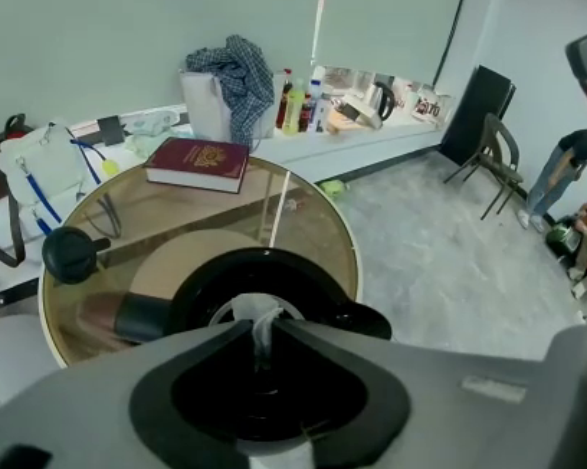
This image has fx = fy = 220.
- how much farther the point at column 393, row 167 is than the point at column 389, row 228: 0.52 metres
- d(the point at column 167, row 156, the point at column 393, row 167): 1.82 metres
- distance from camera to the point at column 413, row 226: 1.33 metres
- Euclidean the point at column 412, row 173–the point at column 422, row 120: 0.46 metres
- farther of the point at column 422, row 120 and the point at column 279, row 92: The point at column 422, row 120
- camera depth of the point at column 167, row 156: 0.44 metres
